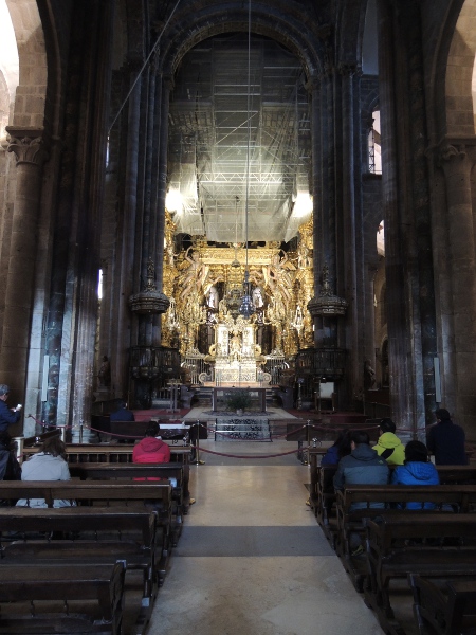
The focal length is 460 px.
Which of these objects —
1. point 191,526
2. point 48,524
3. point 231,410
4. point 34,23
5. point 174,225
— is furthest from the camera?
point 174,225

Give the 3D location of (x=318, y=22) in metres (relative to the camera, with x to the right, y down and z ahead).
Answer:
(3.38, -12.30, 19.09)

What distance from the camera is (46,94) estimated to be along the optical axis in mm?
9766

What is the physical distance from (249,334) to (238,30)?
15.1 m

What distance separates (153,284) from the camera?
1689 cm

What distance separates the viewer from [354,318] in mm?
16094

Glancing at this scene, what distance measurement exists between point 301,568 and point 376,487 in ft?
3.39

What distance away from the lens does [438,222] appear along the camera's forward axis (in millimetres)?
9734

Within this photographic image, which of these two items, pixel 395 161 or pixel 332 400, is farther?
pixel 332 400

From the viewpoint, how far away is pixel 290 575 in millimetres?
3969

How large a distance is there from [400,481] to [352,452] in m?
0.50

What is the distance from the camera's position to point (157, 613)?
3.32m

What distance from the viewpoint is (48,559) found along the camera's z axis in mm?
2855

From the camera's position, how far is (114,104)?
62.2 feet

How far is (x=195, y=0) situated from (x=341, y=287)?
1340 cm

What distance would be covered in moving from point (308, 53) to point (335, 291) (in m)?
10.3

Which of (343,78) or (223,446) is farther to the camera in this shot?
(343,78)

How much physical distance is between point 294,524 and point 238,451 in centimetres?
481

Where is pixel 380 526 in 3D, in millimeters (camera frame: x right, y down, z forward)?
(969, 1422, 3113)

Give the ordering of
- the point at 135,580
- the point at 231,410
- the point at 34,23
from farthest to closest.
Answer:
the point at 231,410 → the point at 34,23 → the point at 135,580

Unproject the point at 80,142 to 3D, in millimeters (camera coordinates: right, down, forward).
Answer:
(-3553, -3960, 10344)

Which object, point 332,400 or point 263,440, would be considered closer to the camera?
point 263,440

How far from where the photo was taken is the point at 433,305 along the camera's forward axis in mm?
9883
